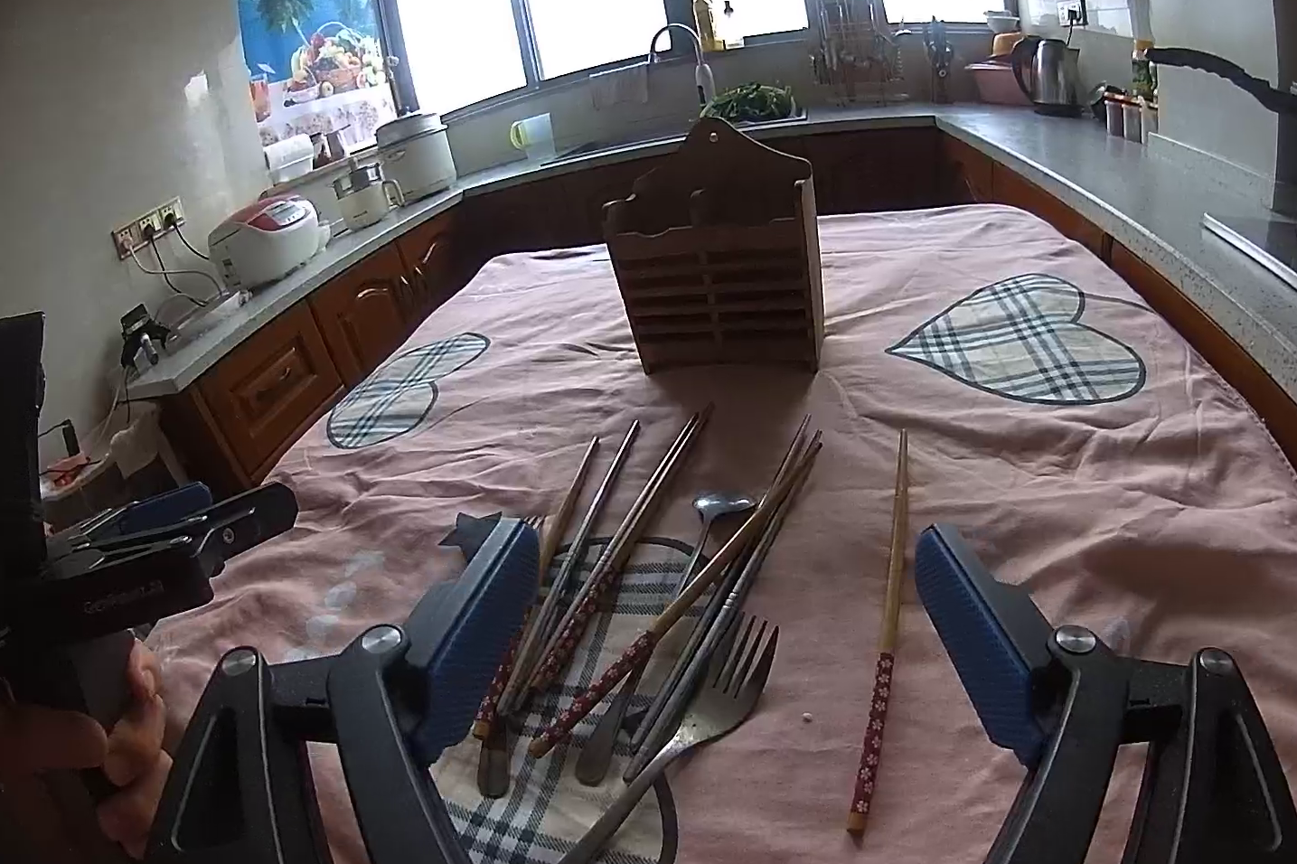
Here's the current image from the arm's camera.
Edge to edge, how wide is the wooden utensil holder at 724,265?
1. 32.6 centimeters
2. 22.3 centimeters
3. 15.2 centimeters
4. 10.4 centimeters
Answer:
3.
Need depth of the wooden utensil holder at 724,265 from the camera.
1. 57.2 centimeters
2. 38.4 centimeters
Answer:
2.
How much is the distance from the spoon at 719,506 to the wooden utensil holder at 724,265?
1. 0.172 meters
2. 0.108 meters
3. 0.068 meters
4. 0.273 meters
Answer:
1.
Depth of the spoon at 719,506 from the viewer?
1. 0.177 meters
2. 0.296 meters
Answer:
2.
